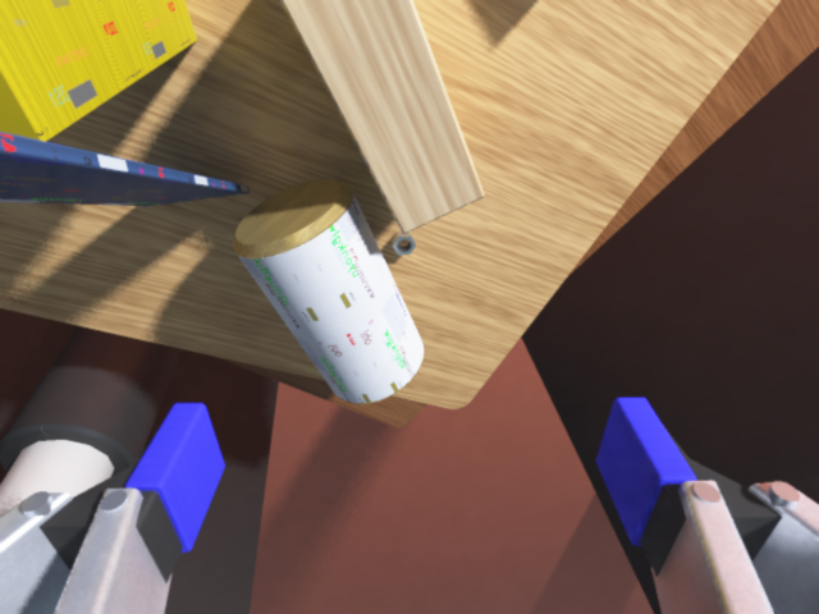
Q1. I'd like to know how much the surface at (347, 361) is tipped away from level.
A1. 8 degrees.

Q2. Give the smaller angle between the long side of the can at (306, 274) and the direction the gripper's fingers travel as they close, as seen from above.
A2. 71 degrees.

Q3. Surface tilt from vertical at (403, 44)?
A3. 90 degrees.

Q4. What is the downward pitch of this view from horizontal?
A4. 52 degrees.

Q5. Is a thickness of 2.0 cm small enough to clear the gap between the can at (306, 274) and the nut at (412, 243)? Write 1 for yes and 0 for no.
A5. 0

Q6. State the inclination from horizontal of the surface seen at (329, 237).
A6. 34 degrees.

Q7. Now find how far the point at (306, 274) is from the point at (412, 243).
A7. 8.6 cm.

